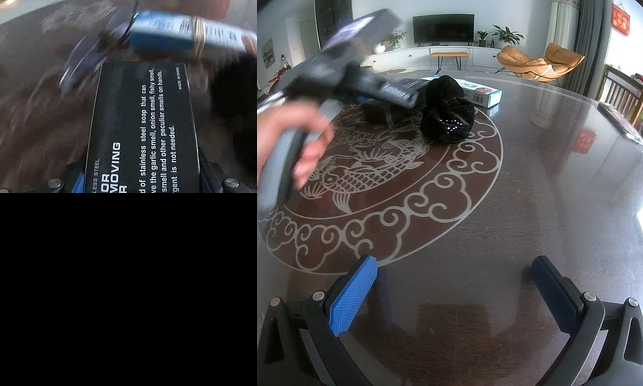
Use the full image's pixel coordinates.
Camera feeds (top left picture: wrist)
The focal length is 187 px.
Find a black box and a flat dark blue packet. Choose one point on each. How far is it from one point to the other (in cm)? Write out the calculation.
Black box: pixel (143, 140), depth ≈ 8.6 cm
Flat dark blue packet: pixel (85, 62), depth ≈ 17.9 cm
Gap in the image plane ≈ 8.0 cm
Depth gap = 17.9 − 8.6 = 9.3 cm
Straight-line distance = √(gap in the image plane² + depth gap²) = √(8.0² + 9.3²) = 12.3 cm
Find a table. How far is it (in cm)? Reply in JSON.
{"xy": [3, 131], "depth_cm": 13.5}
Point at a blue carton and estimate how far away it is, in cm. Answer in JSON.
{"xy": [194, 34], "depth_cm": 16.7}
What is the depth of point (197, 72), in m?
0.164
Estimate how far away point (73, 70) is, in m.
0.174
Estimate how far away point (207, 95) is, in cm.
14.9
